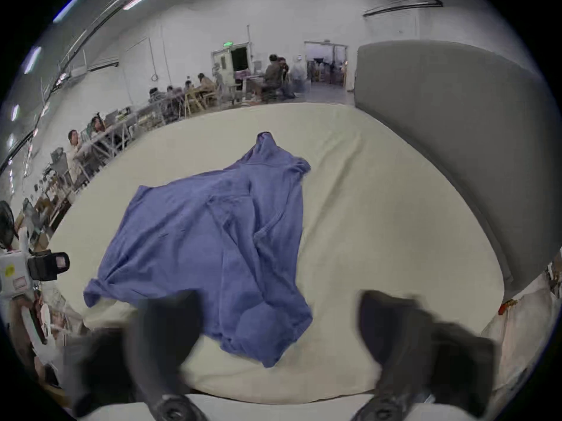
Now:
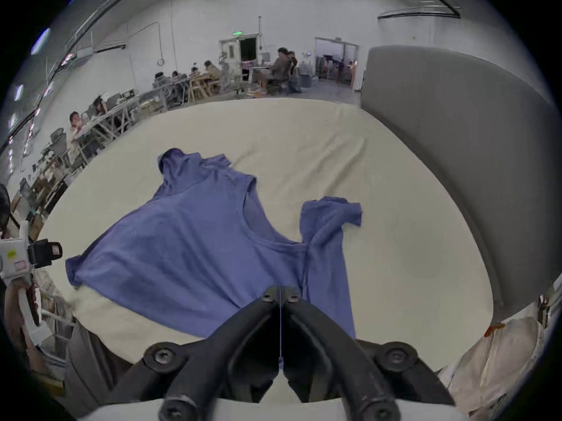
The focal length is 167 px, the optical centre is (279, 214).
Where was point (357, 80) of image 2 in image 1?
[349, 80]
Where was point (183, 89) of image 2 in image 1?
[179, 103]
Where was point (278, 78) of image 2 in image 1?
[272, 85]
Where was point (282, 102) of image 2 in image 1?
[278, 108]
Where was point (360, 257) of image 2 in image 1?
[368, 244]
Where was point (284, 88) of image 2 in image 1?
[279, 95]
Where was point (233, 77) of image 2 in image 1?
[227, 87]
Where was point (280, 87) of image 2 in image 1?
[274, 94]
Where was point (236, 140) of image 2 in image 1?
[238, 147]
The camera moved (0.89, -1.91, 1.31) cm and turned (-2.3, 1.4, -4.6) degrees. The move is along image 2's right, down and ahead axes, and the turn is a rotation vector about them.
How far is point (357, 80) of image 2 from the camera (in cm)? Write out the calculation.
Same point in image 1: (349, 80)
Lens distortion: too large to triangulate
Depth ≈ 485.7 cm
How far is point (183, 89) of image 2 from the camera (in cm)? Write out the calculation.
Same point in image 1: (179, 103)
Lens distortion: too large to triangulate
Depth ≈ 335.7 cm
